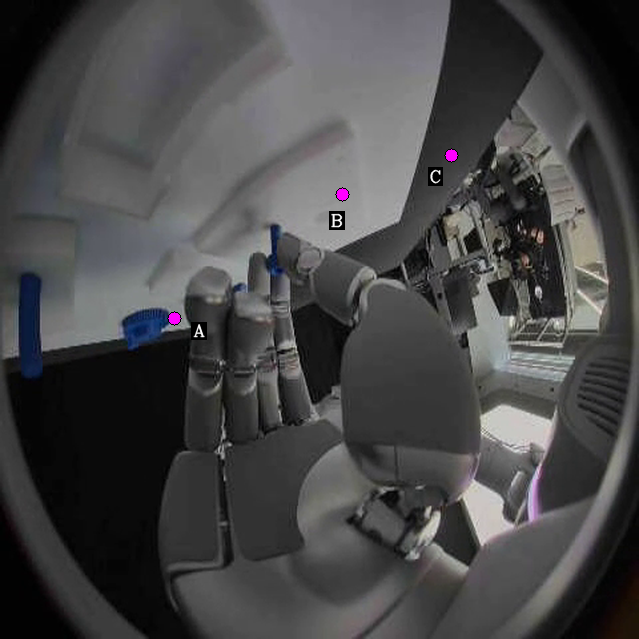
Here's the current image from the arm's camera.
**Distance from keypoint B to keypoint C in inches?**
4.1

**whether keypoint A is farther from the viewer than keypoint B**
Yes

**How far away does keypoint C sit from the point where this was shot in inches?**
3.9

